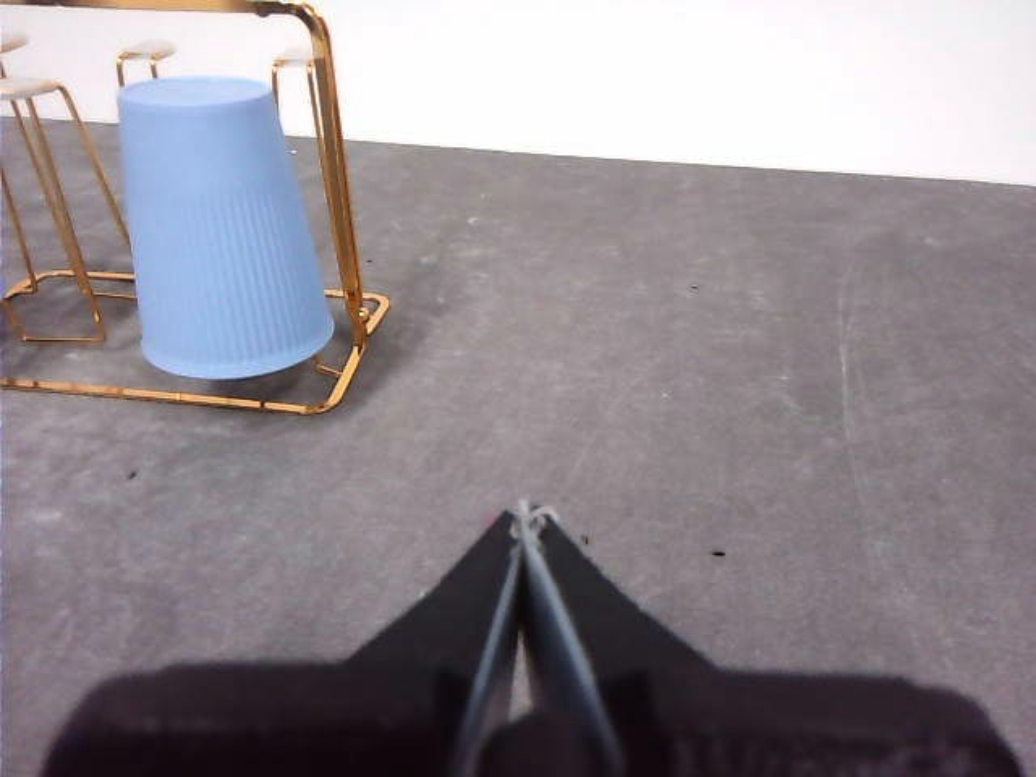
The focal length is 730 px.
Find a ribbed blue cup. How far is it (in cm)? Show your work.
Pixel: (232, 303)
Opposite edges: (208, 78), (241, 375)
Size in pixels = sqrt((241 - 208)**2 + (375 - 78)**2) = 299 px
Physical size ~ 11.8 cm
Distance = focal length * physical size / size in pixels = 730 * 11.8 / 299 = 28.8 cm
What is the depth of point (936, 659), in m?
0.252
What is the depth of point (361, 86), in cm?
72.7
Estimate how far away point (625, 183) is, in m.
0.666
